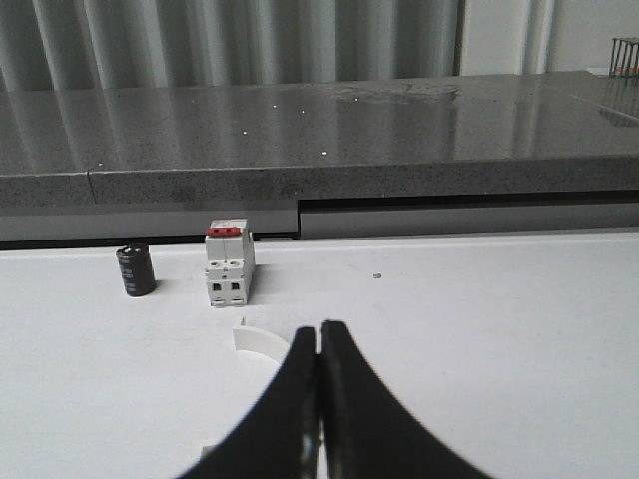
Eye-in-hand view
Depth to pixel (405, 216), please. 58.5 cm
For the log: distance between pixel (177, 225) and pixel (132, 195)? 6.2 cm
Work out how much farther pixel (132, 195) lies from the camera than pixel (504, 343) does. 15.2 cm
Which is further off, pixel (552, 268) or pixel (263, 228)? pixel (263, 228)
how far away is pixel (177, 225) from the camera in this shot 58.9 cm
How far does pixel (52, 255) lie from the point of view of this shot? 58.6 cm
